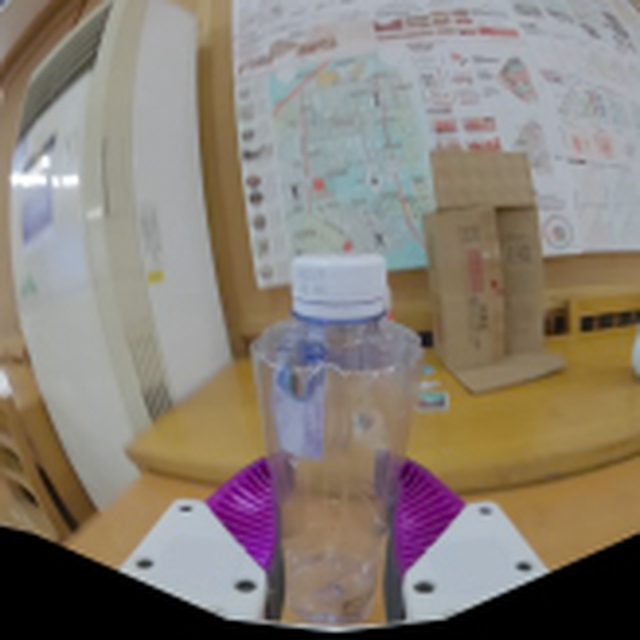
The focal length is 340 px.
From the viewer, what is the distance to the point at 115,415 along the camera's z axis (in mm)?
616

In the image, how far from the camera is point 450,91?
65.1cm

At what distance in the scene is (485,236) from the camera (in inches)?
20.94

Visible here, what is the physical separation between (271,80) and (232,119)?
155 mm

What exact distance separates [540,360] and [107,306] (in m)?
0.819

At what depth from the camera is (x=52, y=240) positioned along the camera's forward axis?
554mm

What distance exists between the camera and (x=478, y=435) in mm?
394

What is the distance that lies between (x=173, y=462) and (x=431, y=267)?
57.0 cm

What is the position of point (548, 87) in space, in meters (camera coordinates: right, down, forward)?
(0.582, -0.610, 0.565)

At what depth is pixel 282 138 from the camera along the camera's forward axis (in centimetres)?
79.0

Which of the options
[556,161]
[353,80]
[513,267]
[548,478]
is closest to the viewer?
[548,478]

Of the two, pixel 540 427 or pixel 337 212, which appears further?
pixel 337 212

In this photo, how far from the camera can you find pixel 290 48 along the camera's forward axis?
28.33 inches

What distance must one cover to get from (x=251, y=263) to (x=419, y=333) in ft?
1.539

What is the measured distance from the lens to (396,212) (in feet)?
2.498

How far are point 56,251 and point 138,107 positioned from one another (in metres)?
0.358

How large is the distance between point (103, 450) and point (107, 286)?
0.432 meters

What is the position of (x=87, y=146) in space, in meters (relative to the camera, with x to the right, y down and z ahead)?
(-0.467, -0.344, 0.487)

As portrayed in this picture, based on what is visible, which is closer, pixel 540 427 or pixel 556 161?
pixel 540 427

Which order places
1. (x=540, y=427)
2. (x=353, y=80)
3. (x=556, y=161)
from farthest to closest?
(x=353, y=80) > (x=556, y=161) > (x=540, y=427)

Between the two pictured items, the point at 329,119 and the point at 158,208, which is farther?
the point at 329,119

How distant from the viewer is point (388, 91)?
0.694m

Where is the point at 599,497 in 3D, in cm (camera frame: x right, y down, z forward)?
(32.8, 21.2, 25.2)
